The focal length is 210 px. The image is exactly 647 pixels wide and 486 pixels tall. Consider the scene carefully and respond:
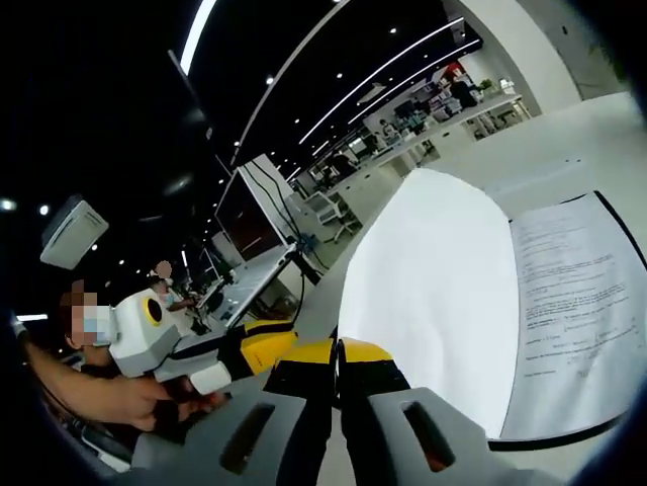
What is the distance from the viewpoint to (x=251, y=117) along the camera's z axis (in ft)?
9.606

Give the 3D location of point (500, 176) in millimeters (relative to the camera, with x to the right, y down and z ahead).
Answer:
(403, -169, 371)

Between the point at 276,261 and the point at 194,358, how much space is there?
36.0 centimetres

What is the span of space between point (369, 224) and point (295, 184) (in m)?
4.962

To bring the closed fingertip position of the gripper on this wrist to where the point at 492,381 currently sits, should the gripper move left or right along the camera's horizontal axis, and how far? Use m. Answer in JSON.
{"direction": "right", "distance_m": 0.131}

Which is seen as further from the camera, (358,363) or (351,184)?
(351,184)

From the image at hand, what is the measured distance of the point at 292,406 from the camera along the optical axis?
2.08 inches

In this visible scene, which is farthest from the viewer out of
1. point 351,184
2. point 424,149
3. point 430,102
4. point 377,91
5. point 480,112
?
point 377,91

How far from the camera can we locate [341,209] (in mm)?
3286

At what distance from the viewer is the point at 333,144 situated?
5.336m

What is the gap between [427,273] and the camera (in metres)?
0.163

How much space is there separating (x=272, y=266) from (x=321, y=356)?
0.414m

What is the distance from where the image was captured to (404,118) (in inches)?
187.17

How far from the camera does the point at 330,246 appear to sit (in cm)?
352.6

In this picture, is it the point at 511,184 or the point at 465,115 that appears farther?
the point at 465,115

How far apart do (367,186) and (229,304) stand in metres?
2.388

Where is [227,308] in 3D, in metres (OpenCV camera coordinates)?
(-0.261, 0.153, 0.474)

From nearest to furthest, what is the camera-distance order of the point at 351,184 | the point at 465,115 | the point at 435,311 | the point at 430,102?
the point at 435,311
the point at 465,115
the point at 351,184
the point at 430,102

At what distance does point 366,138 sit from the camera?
520.9 cm

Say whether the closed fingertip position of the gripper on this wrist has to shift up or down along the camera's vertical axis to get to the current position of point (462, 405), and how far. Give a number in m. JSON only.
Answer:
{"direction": "down", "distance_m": 0.069}

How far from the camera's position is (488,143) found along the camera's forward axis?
595 mm

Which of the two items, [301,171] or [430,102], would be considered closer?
[430,102]

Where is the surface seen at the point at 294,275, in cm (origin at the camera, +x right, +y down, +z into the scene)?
(-36.8, 27.9, 205.4)

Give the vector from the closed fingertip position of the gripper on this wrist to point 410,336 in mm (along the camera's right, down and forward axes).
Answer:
(54, 4, 15)

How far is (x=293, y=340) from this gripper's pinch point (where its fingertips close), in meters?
0.053

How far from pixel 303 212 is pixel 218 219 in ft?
9.841

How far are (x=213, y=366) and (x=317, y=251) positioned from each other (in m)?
3.535
